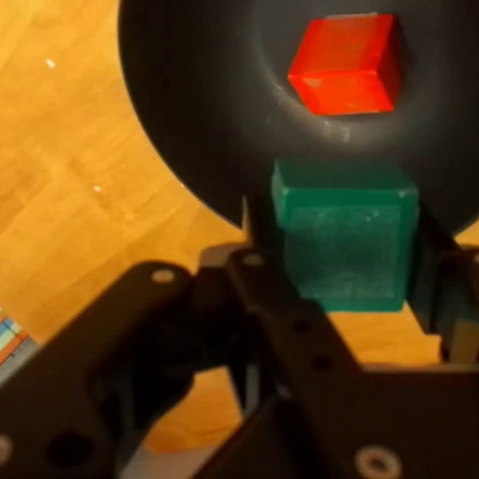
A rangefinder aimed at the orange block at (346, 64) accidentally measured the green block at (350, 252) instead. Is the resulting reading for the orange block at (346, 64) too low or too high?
too low
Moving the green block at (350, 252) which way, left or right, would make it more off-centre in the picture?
right
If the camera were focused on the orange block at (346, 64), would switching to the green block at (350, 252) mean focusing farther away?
no
